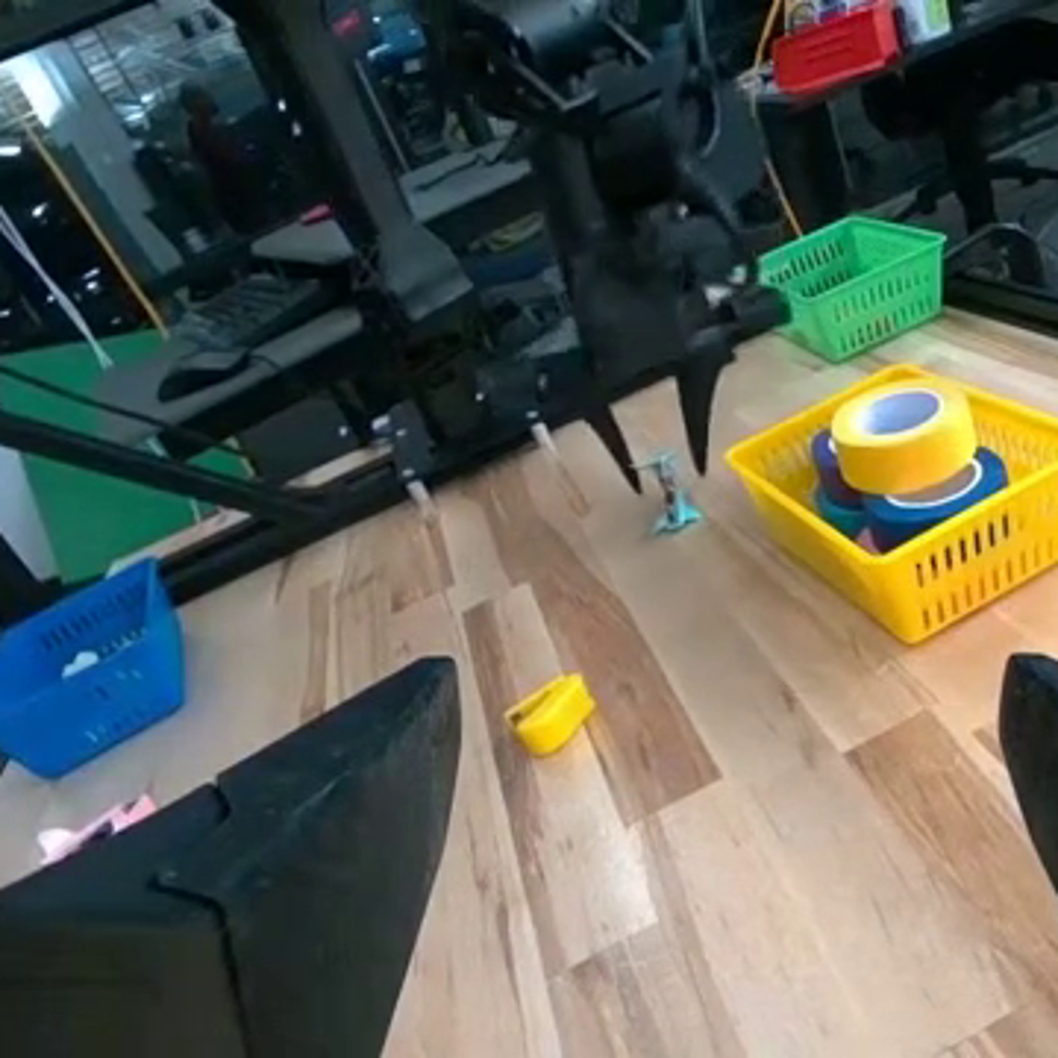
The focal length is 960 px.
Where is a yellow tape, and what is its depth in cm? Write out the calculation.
Location: (903, 424)
Endpoints: (840, 452), (971, 422)
Apparent size = √((971 - 840)² + (452 - 422)²) = 134 px
Actual size ≈ 5.6 cm
Depth = focal length × actual size / apparent size = 960 × 5.6 / 134 = 40.1 cm
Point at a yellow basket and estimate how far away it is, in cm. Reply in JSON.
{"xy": [974, 556], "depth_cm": 38.5}
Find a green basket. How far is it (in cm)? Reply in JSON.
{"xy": [856, 310], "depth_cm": 67.1}
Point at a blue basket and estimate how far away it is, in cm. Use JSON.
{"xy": [45, 718], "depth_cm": 56.6}
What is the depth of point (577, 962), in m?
0.329
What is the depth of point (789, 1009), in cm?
28.6
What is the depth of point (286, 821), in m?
0.068
